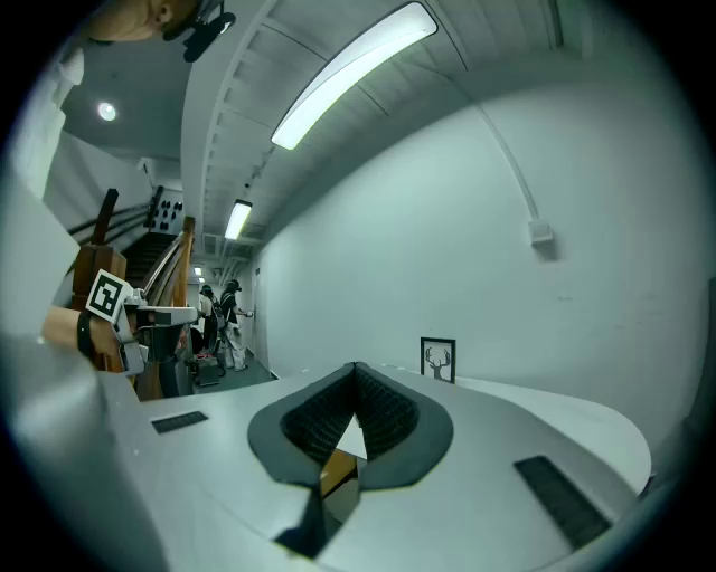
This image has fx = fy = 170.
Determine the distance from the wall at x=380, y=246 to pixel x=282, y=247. 1.62 metres.
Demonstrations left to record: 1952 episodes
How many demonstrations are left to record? 1952 episodes
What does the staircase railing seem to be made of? Brown wood
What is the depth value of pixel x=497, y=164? 0.55 metres.
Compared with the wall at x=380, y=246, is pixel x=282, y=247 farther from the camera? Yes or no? Yes.
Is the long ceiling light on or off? The long ceiling light is on.
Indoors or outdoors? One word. Indoors
